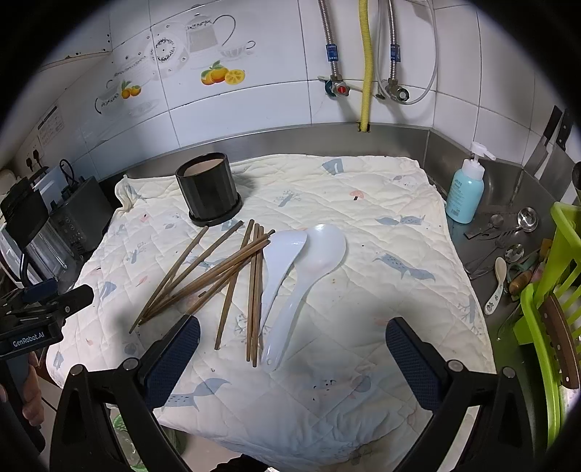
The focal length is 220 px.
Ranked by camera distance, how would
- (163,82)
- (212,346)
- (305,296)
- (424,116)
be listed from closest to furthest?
(212,346) < (305,296) < (163,82) < (424,116)

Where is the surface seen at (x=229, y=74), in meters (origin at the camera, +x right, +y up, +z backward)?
(-0.135, 0.383, -0.359)

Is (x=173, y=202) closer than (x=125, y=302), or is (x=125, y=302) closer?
(x=125, y=302)

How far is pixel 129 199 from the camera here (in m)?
0.503

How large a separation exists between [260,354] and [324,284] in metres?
0.118

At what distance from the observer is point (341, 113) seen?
1.434ft

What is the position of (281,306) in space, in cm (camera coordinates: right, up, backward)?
(-1.2, -6.8, -26.9)

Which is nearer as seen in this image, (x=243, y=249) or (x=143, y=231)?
(x=243, y=249)

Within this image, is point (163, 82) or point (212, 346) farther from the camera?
point (163, 82)

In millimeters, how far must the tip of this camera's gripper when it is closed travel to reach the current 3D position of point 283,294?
153

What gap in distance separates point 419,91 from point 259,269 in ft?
1.811

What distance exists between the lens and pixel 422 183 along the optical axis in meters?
0.405

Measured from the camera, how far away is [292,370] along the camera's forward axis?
21.0cm

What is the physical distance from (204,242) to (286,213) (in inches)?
6.17

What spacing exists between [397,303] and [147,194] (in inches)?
24.81

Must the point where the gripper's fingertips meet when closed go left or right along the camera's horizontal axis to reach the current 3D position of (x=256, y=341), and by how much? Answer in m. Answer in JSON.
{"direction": "left", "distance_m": 0.040}

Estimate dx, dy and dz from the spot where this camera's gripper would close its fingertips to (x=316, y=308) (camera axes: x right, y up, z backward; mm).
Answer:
(29, -33, -132)

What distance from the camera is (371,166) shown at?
1.521ft

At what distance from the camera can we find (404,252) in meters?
0.303

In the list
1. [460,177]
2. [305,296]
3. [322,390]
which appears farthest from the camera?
[460,177]

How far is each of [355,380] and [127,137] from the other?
2.322 ft

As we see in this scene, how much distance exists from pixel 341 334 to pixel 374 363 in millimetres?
52

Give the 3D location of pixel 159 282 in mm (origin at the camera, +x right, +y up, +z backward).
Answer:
(-216, -51, -317)

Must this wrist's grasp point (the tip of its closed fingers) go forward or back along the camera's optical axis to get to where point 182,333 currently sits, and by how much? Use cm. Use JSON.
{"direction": "back", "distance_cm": 4.5}

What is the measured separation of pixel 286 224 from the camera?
38.3 cm

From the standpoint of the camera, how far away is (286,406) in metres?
0.182

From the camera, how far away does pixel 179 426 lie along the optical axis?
0.544ft
